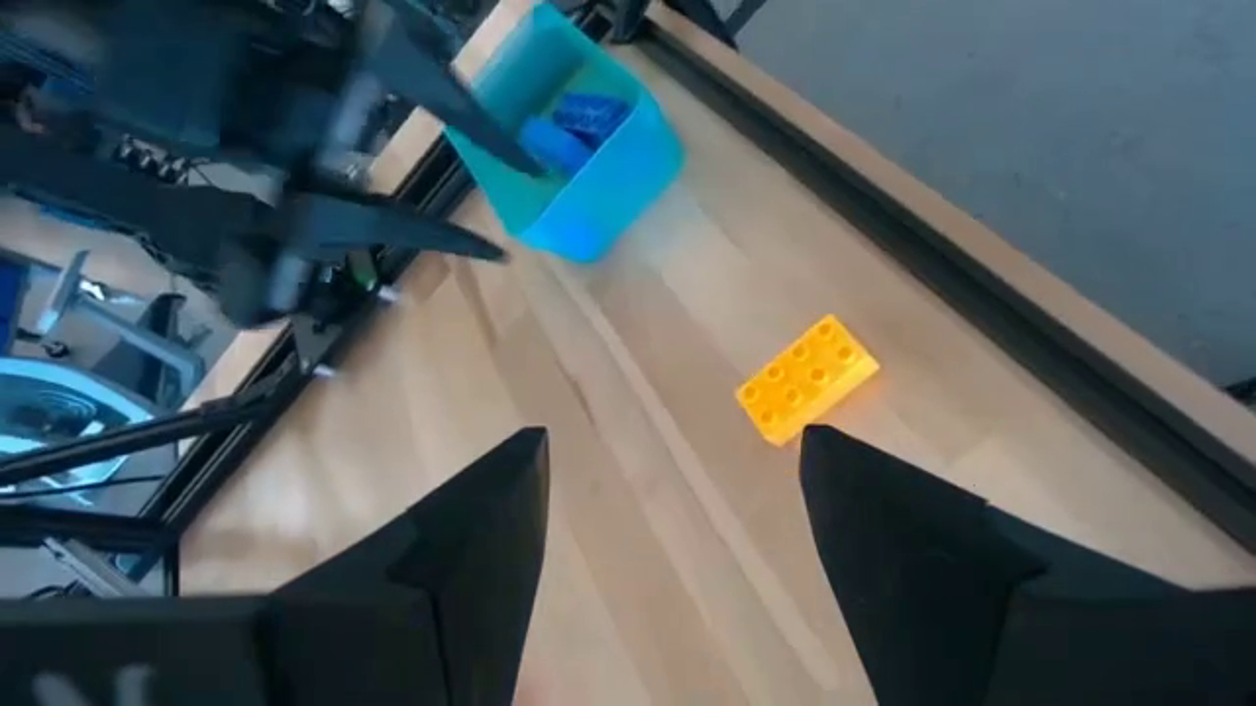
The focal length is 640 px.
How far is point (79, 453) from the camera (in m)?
0.603
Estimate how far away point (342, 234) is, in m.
0.261
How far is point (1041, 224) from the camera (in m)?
1.031
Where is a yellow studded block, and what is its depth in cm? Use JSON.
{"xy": [827, 363], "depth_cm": 31.3}
